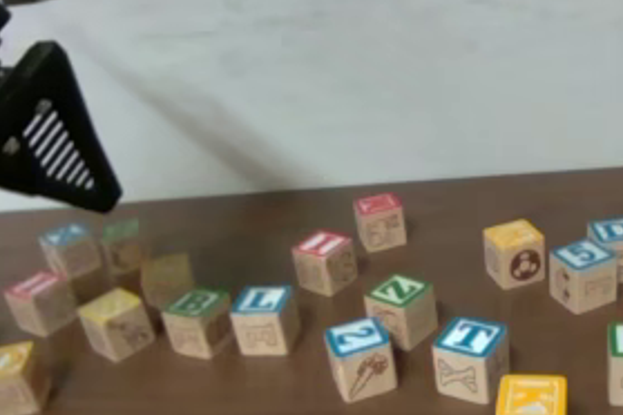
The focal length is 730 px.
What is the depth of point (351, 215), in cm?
58.1
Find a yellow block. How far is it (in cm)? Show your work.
Location: (530, 393)
Edge pixels: (499, 398), (566, 398)
Span in pixels = 566 - 499 = 67 px
Real span ≈ 2.9 cm
Distance from the camera = focal length · real span / span in pixels = 730 · 2.9 / 67 = 31.6 cm
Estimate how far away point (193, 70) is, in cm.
59.4
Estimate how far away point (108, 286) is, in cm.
52.7
